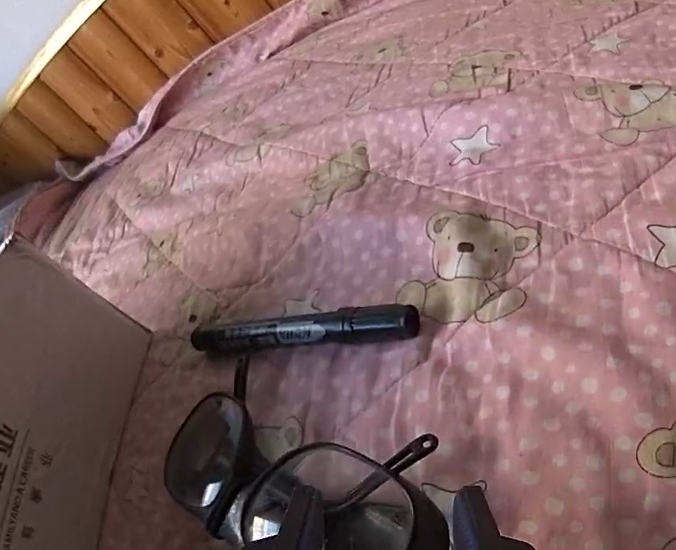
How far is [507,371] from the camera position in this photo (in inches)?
6.18

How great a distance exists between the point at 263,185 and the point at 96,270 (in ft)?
0.756

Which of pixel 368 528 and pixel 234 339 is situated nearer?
pixel 368 528

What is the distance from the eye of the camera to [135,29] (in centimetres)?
54.2

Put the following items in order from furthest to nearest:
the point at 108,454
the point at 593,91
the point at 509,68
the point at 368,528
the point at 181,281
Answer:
the point at 181,281 > the point at 509,68 > the point at 108,454 > the point at 593,91 > the point at 368,528

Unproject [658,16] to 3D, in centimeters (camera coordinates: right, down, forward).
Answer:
(20.0, -18.5, 24.0)

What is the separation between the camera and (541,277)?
0.172m

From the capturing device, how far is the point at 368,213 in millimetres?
252

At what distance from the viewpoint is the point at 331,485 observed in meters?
0.150

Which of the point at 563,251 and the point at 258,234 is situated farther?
the point at 258,234

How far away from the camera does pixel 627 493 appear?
4.33 inches

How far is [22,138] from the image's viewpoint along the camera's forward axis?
71.0cm

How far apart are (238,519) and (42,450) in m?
0.142

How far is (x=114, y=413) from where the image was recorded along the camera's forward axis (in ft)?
0.878

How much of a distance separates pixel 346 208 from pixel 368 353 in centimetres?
9.7

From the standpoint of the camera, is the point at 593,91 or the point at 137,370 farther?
the point at 137,370

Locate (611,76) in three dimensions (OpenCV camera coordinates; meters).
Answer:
(0.144, -0.117, 0.224)

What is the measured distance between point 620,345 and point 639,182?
7.8 centimetres

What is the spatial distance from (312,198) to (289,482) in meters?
0.180

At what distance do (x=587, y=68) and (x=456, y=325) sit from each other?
18.1 centimetres

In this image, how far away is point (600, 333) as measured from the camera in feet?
0.477

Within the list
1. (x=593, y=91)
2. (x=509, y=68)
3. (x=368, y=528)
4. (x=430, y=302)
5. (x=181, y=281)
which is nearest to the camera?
(x=368, y=528)

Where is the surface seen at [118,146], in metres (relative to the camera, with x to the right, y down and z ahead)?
(-0.325, -0.202, 0.666)
